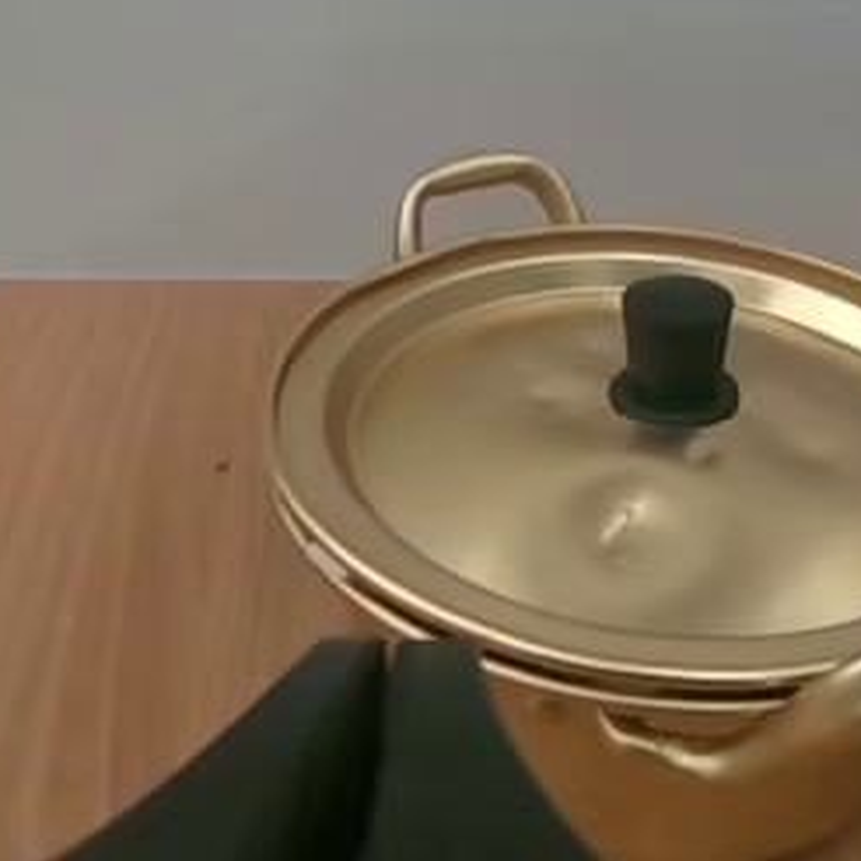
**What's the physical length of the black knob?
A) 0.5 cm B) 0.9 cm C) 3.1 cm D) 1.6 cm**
C)

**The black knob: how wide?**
2.0 cm

